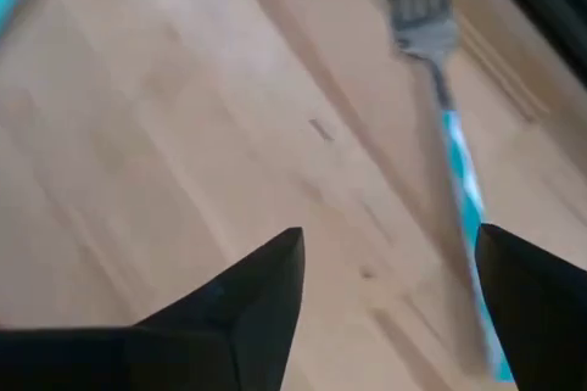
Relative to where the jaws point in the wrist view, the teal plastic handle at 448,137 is 8 millimeters up.
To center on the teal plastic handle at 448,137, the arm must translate right.
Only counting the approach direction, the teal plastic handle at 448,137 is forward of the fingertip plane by 77 millimeters.
